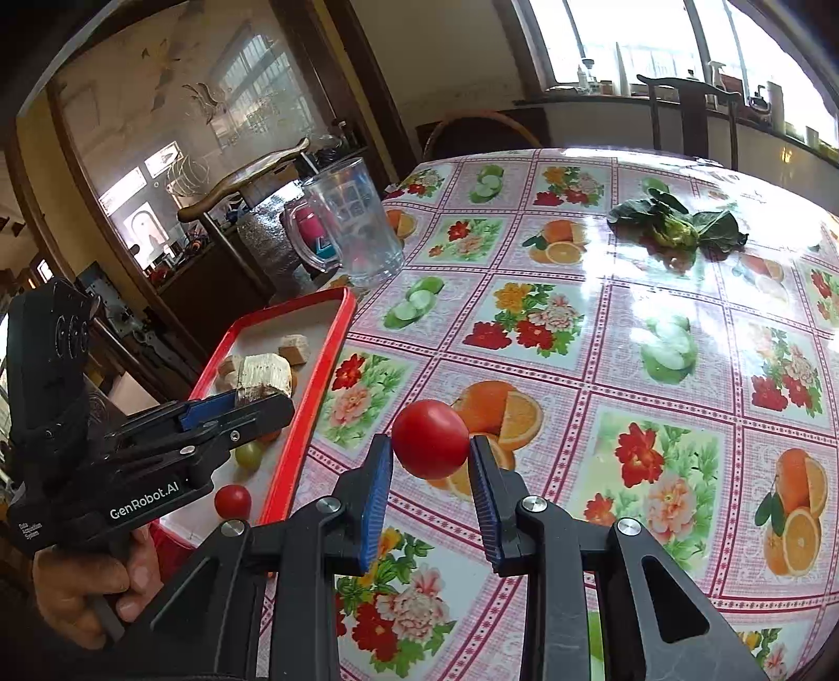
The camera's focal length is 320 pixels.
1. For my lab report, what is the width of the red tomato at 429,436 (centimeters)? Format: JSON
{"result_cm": 2.8}
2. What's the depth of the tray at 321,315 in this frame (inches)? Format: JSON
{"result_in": 14.2}
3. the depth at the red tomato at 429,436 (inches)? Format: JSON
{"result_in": 4.3}
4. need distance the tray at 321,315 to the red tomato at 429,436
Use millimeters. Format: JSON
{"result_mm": 291}
